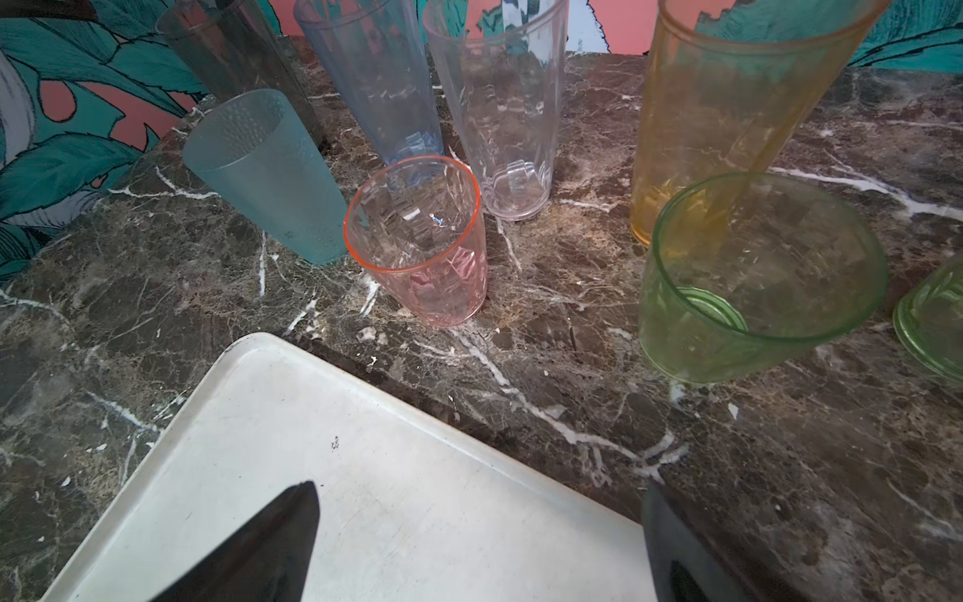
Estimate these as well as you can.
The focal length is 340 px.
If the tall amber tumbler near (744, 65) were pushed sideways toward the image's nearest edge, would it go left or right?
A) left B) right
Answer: B
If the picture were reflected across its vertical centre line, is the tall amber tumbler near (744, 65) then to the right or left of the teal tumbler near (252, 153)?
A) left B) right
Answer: A
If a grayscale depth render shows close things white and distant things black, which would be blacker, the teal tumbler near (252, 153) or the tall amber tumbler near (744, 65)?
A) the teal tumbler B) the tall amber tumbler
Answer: A
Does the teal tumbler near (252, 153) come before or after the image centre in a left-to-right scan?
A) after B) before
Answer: B
